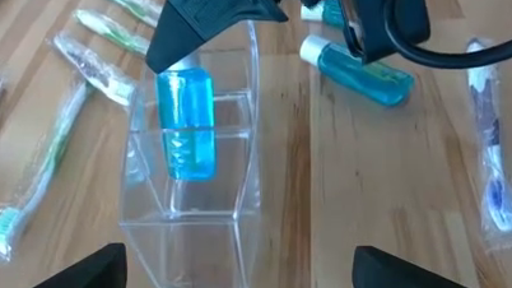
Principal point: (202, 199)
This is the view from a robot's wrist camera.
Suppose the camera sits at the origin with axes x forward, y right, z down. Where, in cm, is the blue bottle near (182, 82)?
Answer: (24.0, -1.1, -6.8)
